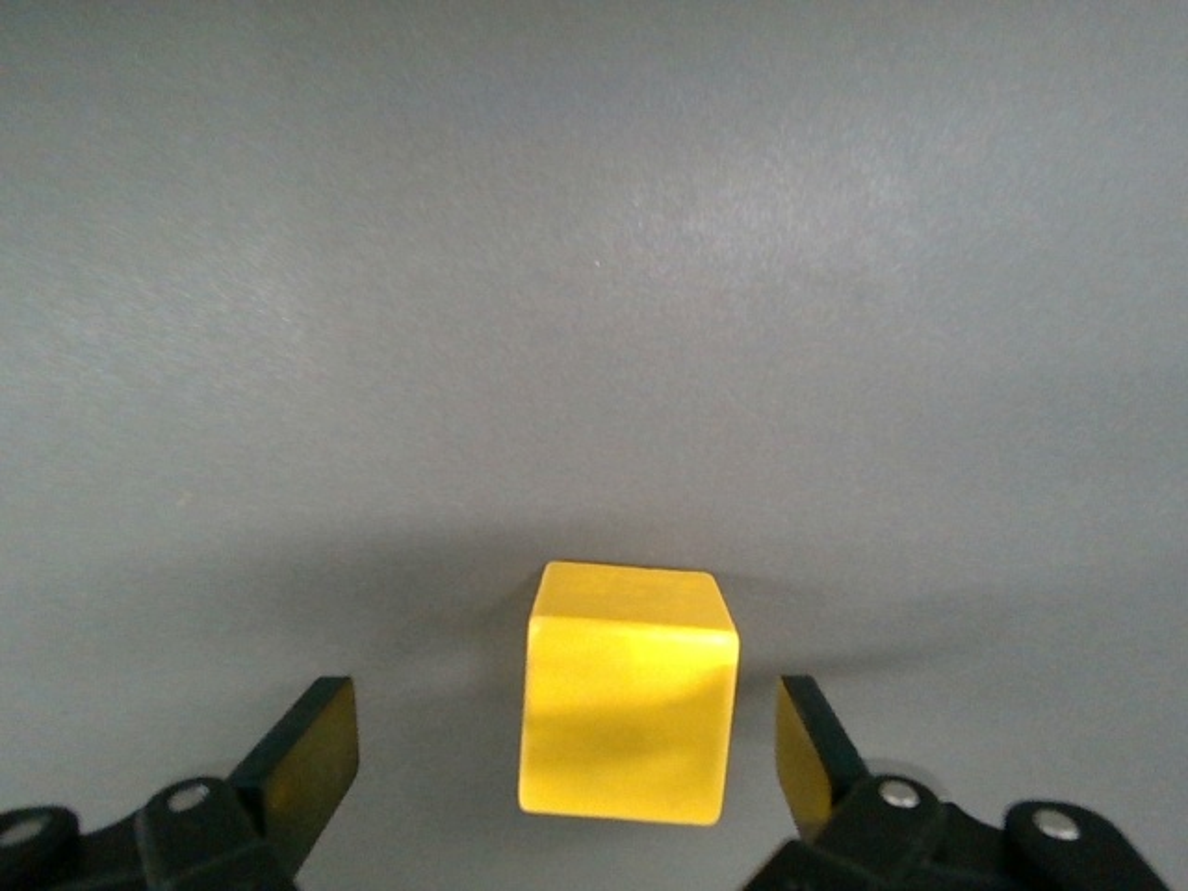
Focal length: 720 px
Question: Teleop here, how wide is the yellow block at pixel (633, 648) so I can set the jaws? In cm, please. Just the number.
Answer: 4.9

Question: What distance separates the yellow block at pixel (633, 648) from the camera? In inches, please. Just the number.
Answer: 6.6

